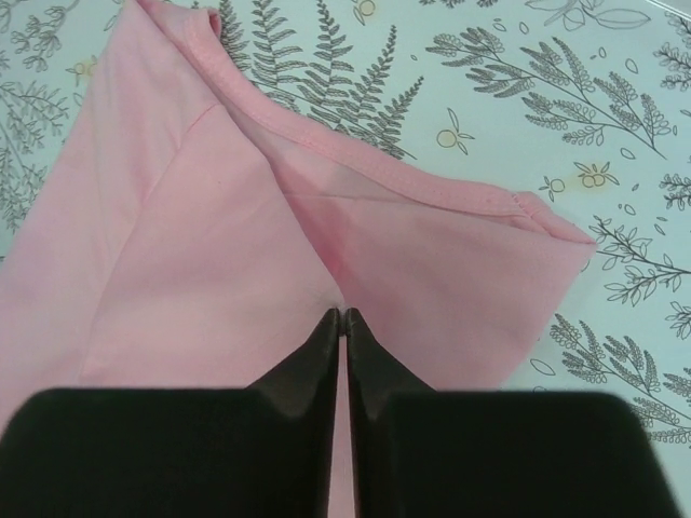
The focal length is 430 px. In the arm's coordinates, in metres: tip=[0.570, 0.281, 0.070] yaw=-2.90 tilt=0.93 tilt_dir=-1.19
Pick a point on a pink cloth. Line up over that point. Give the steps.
Pink cloth: pixel (202, 218)
Going straight down, the gripper lands at: (360, 310)
Error right in the picture: about -0.074 m
Error up in the picture: about 0.043 m
Picture right, in the arm's axes = (cos(yaw), sin(yaw)) = (cos(-2.90), sin(-2.90)) = (-0.971, -0.239)
Picture up, in the arm's axes = (-sin(yaw), cos(yaw)) = (0.239, -0.971)
Move = error right * picture right + error up * picture up = -0.074 * (-0.971, -0.239) + 0.043 * (0.239, -0.971) = (0.082, -0.024) m
New position = tip + move = (0.570, 0.281) + (0.082, -0.024) = (0.652, 0.257) m
Length of the move = sqrt(0.082^2 + (-0.024)^2) = 0.085 m
Lined up before the move (within 0.02 m)? 0.085 >= 0.02, so no
